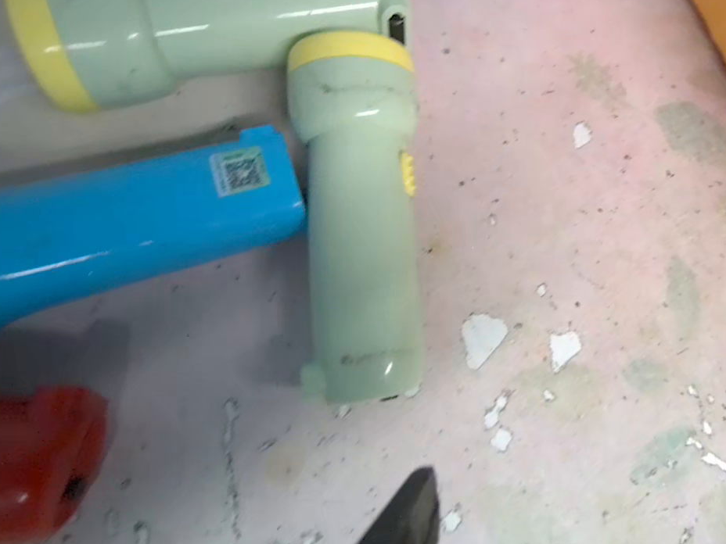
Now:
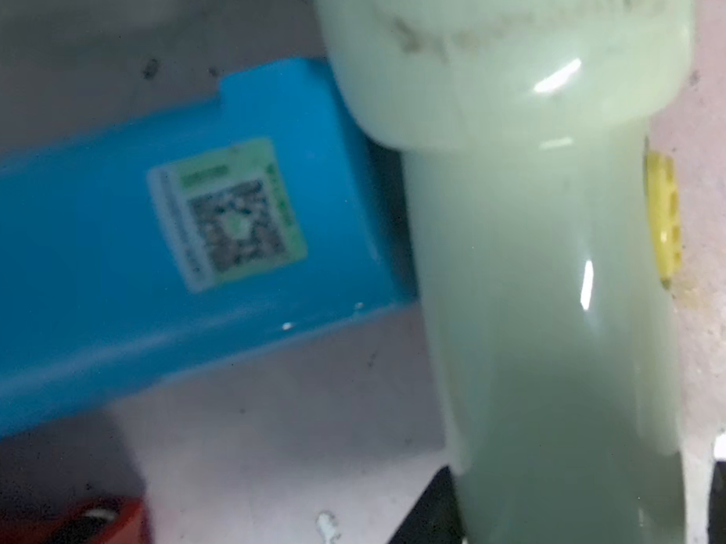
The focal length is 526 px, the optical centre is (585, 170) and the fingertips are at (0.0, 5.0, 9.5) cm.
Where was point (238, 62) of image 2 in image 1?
[247, 127]
